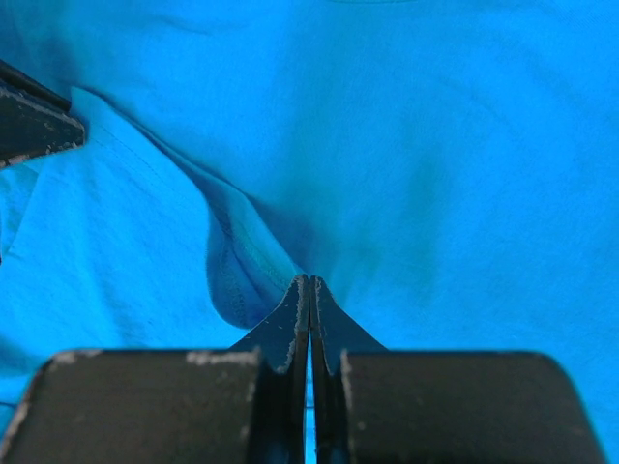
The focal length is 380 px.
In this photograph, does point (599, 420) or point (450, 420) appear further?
point (599, 420)

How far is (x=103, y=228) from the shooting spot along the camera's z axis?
18.6 cm

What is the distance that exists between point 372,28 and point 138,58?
103mm

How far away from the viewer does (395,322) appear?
18.3 cm

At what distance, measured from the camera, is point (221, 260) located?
0.600ft

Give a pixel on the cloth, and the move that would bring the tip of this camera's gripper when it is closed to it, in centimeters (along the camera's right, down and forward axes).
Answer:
[407, 175], offset (4.3, -4.6, 1.7)

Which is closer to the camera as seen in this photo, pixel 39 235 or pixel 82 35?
pixel 82 35

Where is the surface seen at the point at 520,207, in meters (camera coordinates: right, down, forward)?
(0.090, -0.013, 0.163)

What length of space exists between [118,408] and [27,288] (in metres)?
0.215

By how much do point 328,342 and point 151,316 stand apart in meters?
0.142

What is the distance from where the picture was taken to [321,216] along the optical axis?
0.175 m

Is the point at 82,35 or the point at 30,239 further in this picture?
the point at 30,239

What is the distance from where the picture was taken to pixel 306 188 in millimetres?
172

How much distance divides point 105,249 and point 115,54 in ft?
0.301

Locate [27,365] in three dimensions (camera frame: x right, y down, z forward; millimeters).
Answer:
(-160, 73, 210)

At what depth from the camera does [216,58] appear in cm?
16.3

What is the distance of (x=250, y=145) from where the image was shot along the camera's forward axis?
0.170 metres

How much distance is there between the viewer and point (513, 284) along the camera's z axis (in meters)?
0.172
